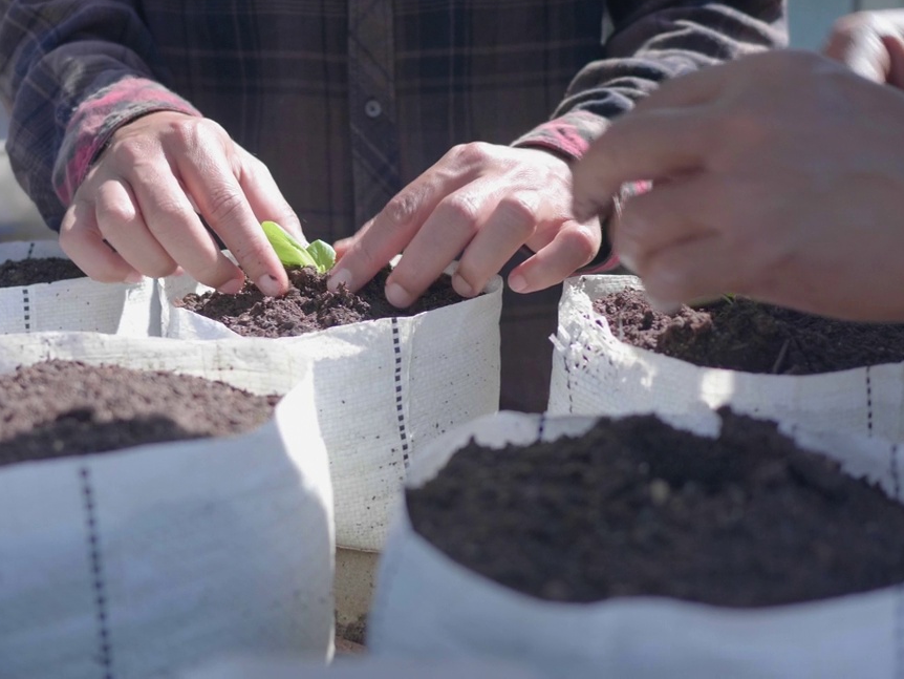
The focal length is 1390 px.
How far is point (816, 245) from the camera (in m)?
0.554
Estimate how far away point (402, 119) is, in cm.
105.8
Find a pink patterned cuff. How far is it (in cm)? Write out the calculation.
Position in the image: (107, 124)
Edges: (52, 173), (158, 84)
Span in the image = sqrt((158 - 52)**2 + (173 - 84)**2) = 138 px
Physical span ~ 8.9 cm
Distance = focal length * physical span / span in the image = 1390 * 8.9 / 138 = 89.6 cm
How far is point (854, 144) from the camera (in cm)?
54.8
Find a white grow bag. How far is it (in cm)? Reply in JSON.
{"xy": [708, 632], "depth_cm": 49.2}
